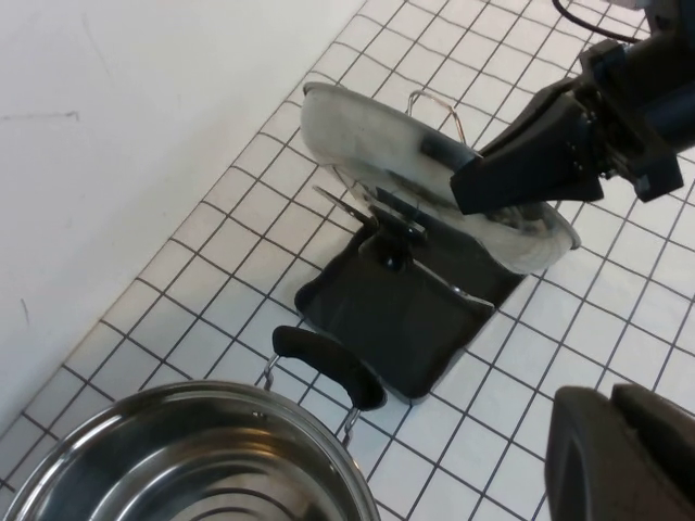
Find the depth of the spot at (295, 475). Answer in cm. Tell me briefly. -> The spot at (295, 475) has a depth from the camera of 50.9 cm.
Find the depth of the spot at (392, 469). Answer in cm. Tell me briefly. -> The spot at (392, 469) has a depth from the camera of 52.8 cm.
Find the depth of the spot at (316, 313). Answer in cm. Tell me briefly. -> The spot at (316, 313) has a depth from the camera of 59.7 cm.
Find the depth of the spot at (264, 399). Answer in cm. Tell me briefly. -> The spot at (264, 399) has a depth from the camera of 44.3 cm.
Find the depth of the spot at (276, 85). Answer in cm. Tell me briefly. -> The spot at (276, 85) has a depth from the camera of 68.0 cm.
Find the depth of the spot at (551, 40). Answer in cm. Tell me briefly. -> The spot at (551, 40) has a depth from the camera of 73.8 cm.
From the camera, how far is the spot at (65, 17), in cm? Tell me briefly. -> The depth of the spot at (65, 17) is 40.9 cm.
